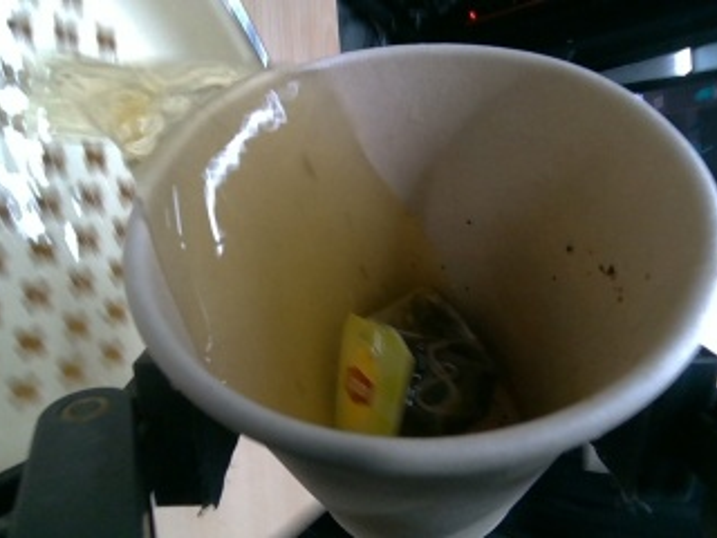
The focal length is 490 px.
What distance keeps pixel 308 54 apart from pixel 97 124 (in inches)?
11.59

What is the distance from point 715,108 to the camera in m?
1.764

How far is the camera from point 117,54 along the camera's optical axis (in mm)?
139

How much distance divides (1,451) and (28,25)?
0.101 meters

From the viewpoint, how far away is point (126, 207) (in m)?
0.139

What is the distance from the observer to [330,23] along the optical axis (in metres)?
0.422

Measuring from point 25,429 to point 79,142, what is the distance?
0.238 ft

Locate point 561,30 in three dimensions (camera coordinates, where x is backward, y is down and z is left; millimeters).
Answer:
(-1978, -978, -831)

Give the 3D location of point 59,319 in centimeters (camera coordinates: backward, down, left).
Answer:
(-12.0, 1.2, 7.4)

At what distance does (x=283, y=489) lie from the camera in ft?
1.119

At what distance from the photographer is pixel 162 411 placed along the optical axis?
0.231ft

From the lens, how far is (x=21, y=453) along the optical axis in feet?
0.361

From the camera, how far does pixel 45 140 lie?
12.1cm

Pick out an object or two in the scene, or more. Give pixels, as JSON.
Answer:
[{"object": "white paper cup", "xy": [424, 281]}, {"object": "yellow tea-bag tag", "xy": [370, 375]}]

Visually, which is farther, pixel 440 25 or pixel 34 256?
pixel 440 25

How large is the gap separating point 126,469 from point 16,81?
0.352 ft

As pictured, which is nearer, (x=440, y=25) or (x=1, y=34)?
(x=1, y=34)

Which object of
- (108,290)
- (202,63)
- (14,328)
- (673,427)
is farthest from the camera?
(202,63)
